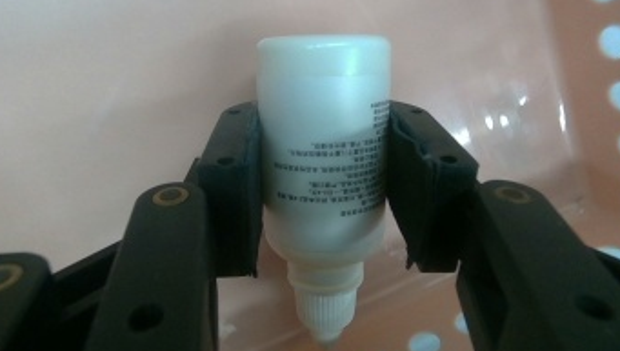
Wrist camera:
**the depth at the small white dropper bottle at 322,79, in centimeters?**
8.3

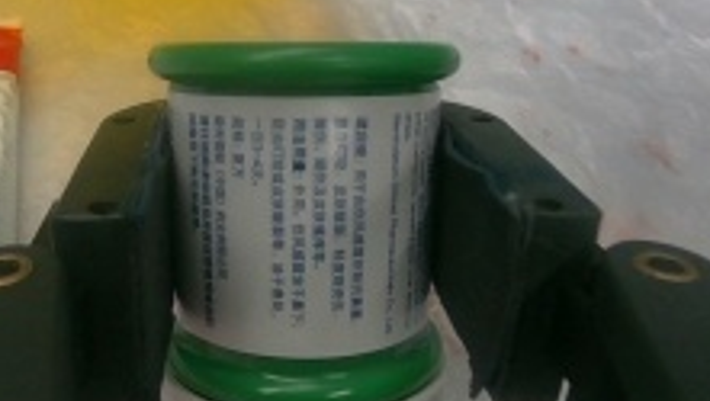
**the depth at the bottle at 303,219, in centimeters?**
8.6

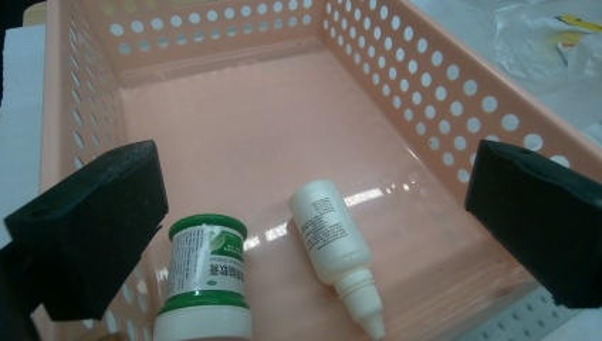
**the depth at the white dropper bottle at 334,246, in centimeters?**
15.5

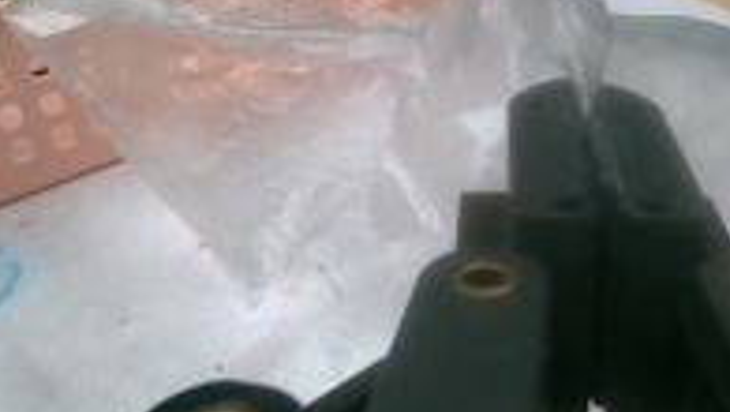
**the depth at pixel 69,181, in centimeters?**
35.3

